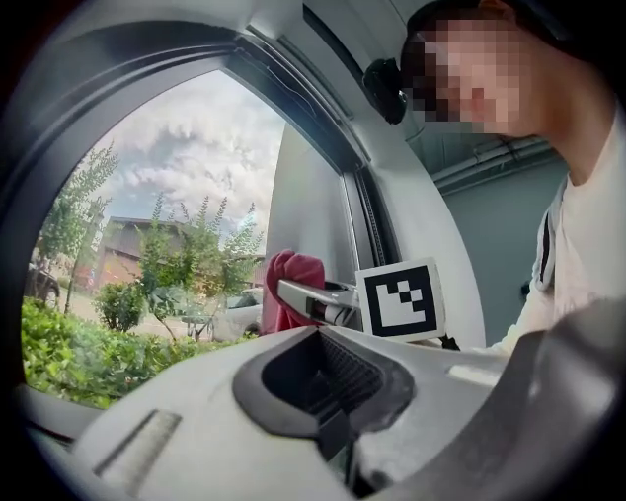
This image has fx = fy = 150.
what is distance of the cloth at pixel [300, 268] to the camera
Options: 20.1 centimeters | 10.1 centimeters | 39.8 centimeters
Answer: 20.1 centimeters
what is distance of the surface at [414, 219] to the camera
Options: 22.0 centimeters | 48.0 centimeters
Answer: 48.0 centimeters
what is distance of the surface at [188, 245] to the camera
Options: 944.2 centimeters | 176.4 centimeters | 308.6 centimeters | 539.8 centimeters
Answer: 176.4 centimeters
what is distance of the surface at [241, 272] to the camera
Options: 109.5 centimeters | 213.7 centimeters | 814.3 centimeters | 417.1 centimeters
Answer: 213.7 centimeters
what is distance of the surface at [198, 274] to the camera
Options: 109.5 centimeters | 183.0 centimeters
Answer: 183.0 centimeters
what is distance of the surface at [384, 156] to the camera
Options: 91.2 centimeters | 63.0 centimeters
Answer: 63.0 centimeters
